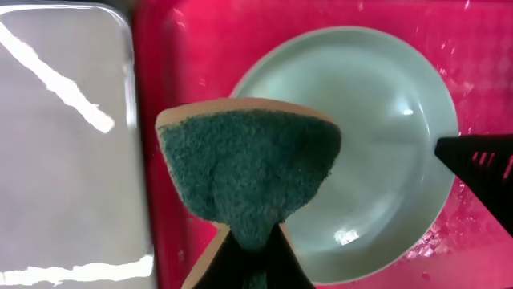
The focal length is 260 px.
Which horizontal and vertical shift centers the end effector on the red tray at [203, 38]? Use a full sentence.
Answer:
To point right at the red tray at [203, 38], I need to shift 36 mm to the left and 59 mm up.
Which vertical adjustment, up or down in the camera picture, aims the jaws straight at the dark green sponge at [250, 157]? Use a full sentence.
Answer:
Pointing the TCP at the dark green sponge at [250, 157] means moving it in the image up.
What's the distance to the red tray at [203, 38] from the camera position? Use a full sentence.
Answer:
The red tray at [203, 38] is at a depth of 177 mm.
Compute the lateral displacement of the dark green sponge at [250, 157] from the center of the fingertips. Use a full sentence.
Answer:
The lateral offset of the dark green sponge at [250, 157] from the gripper fingertips is 1 mm to the left.
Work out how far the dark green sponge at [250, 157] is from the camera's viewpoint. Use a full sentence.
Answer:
The camera sees the dark green sponge at [250, 157] at a depth of 83 mm.
